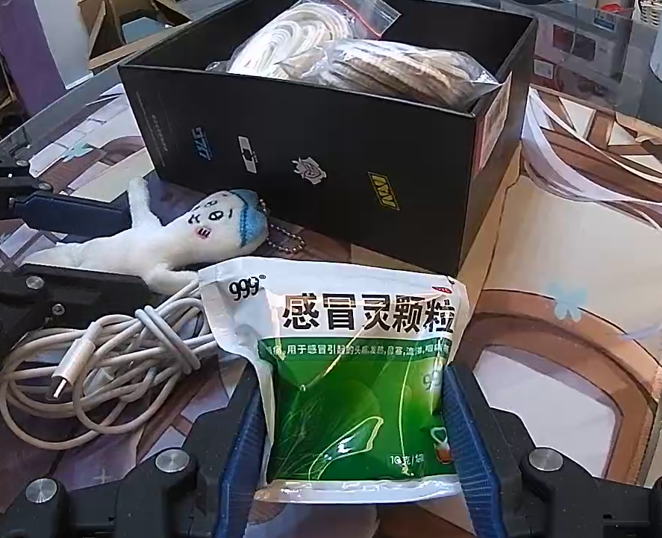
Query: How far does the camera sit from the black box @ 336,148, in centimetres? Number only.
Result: 16.5
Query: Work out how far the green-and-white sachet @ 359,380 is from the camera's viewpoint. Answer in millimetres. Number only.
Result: 113
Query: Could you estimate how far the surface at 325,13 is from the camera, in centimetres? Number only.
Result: 21.2
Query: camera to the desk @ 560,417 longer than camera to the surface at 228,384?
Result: No.
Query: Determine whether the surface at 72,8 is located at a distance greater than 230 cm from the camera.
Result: No.
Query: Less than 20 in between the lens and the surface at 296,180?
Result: Yes.
